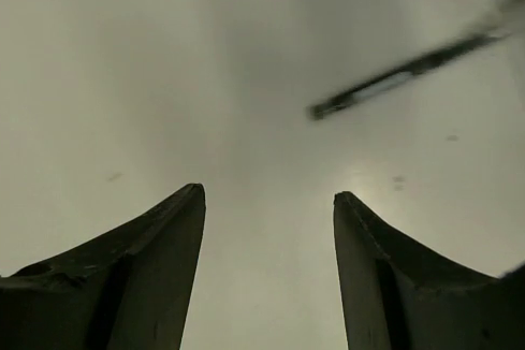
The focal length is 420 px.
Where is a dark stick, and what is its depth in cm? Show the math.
Location: (438, 57)
Edges: (310, 115), (488, 34)
Apparent size = √((488 − 310)² + (115 − 34)²) = 196 px
Real size ≈ 11.0 cm
Depth = focal length × real size ÷ apparent size = 420 × 11.0 ÷ 196 = 23.6 cm
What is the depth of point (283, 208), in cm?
27.1
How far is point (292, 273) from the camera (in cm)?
28.0
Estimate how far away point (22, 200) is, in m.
0.291
